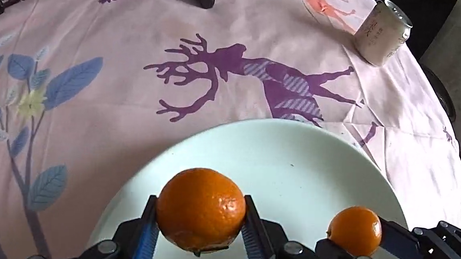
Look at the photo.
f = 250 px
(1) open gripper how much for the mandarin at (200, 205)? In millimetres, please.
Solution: I'd put it at 37 millimetres.
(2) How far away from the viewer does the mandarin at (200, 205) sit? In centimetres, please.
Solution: I'd say 9.4 centimetres.
